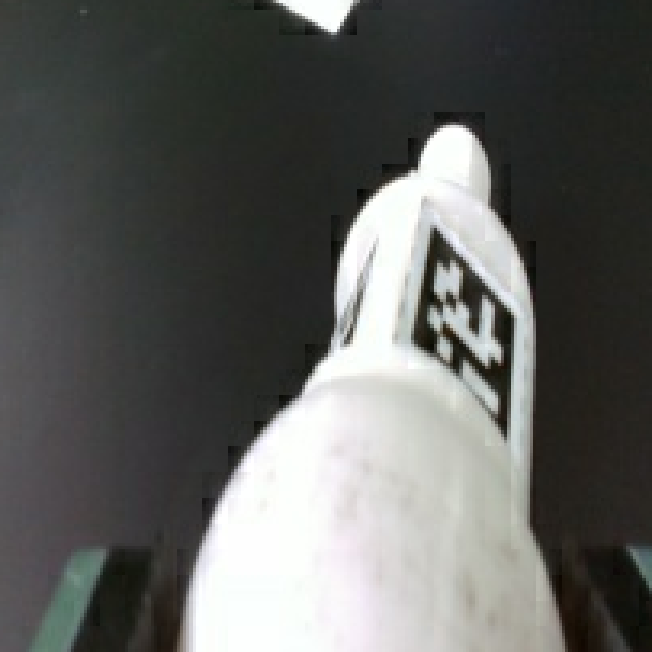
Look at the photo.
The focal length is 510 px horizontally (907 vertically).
**Question:** Could you estimate how far the point at (570, 258) is from the camera?
**Answer:** Looks like 6.0 inches.

**Question:** At what distance from the camera does the point at (271, 277) appear?
**Answer:** Its depth is about 6.2 inches.

**Question:** Along the camera's depth axis, how much farther is the point at (281, 27) than the point at (162, 255)?
**Answer:** Close to 1.7 inches.

**Question:** So how far is the point at (570, 258) from the point at (281, 27)?
**Answer:** 4.8 inches or so.

**Question:** What is the distance between the camera and the point at (313, 158)?
**Answer:** Approximately 6.9 inches.

**Question:** Along the viewing direction, how far away is the point at (431, 1)?
**Answer:** That's 8.1 inches.

